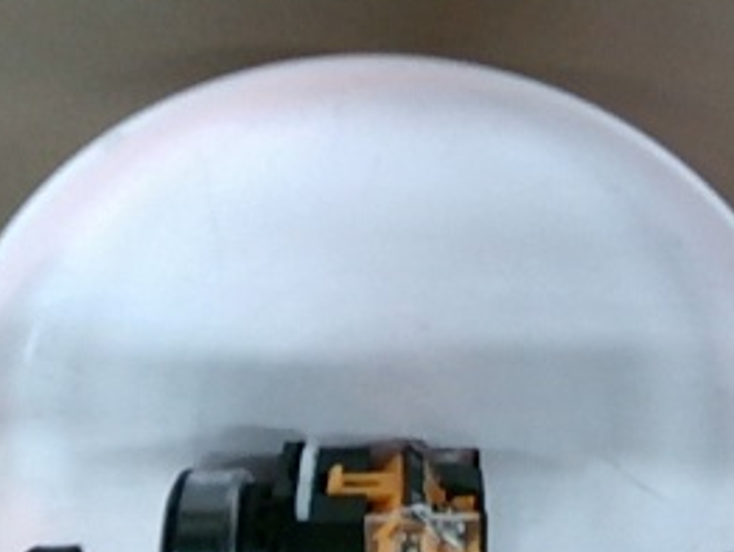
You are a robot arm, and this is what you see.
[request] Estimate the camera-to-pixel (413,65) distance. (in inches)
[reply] 7.8
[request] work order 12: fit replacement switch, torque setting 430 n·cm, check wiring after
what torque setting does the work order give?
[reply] 430 n·cm
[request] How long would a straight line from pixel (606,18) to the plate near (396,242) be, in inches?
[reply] 2.5
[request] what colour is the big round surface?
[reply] it's white, with a slight pinkish tint near the edge.
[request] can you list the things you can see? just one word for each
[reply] plate, device, table
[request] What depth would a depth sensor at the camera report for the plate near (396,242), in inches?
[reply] 9.0
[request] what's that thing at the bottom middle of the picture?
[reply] a black and orange mechanical part
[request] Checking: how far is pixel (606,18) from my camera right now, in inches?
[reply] 8.3
